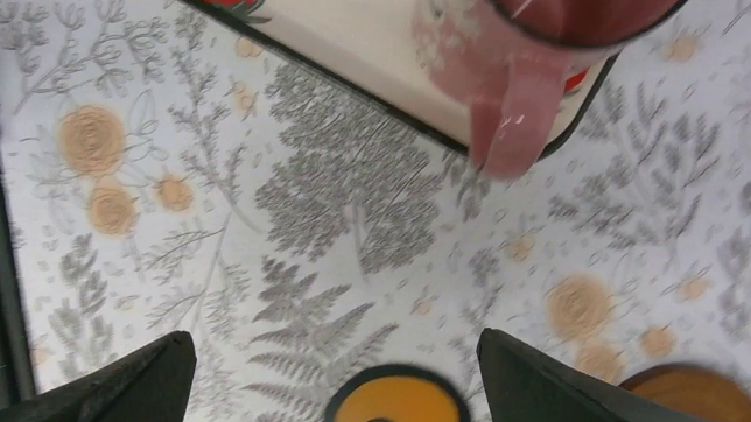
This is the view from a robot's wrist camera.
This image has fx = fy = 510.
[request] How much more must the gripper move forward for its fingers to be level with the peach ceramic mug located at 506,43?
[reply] Around 4 inches
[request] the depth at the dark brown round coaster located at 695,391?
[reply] Around 12 inches
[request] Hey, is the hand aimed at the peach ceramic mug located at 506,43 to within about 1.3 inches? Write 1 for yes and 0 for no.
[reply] 0
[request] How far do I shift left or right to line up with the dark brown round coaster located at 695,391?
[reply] 9 inches right
